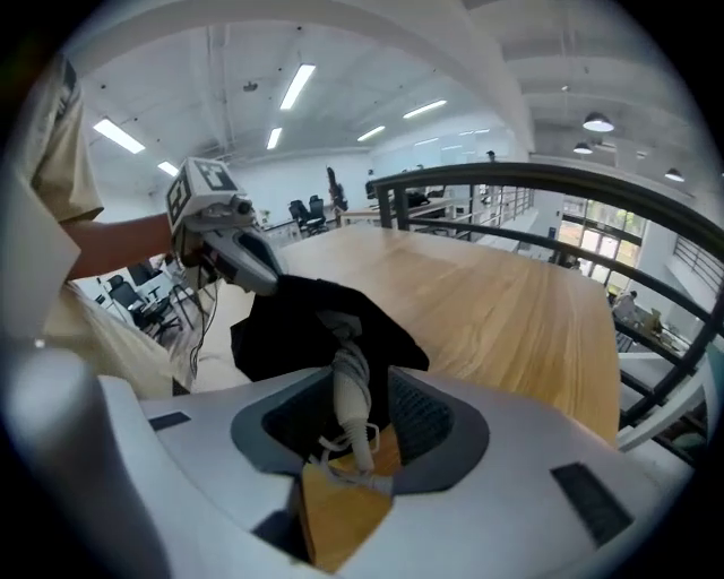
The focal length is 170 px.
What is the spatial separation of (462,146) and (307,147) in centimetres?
500.9

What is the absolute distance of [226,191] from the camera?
0.155 meters

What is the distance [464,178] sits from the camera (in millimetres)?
497

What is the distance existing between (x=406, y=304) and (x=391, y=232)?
1.759 feet

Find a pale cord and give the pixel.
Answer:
[351, 396]

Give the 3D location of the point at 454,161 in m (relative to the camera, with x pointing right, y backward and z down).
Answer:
(2.690, -3.944, -3.576)

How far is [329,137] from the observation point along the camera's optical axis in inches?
191.70

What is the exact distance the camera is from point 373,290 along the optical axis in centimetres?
36.6

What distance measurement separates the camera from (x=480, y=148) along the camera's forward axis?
11.076 ft

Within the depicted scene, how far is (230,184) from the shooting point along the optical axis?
0.540ft

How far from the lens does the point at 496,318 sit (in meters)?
0.227

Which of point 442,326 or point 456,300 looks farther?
point 456,300

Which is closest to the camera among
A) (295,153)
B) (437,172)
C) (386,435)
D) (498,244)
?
(386,435)

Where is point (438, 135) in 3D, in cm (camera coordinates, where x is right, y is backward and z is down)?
(225.3, -378.3, -437.2)

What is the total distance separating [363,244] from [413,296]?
397 millimetres

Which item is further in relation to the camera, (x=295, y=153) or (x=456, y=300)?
(x=295, y=153)

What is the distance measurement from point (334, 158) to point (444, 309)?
6.821 metres

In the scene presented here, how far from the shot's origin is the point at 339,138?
16.256 feet
